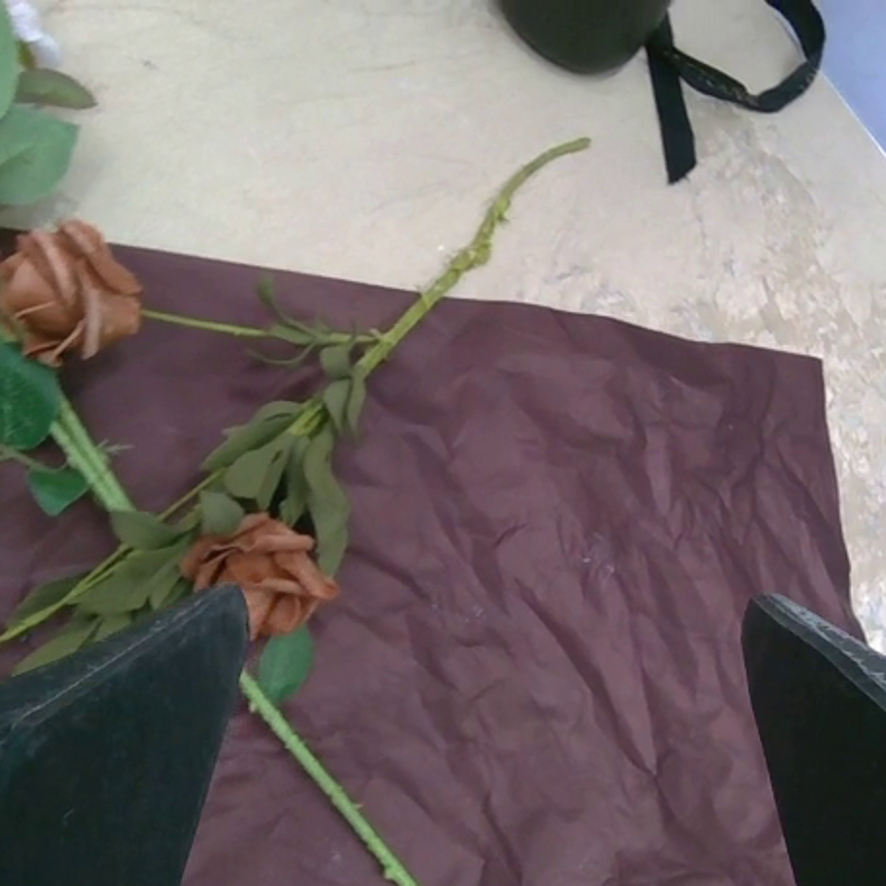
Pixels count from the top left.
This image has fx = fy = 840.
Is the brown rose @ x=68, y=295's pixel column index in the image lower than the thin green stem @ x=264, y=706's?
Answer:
yes
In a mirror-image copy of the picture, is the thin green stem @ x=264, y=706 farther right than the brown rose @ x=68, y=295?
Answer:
no
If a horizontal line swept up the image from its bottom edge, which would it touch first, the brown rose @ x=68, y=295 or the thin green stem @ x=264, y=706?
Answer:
the thin green stem
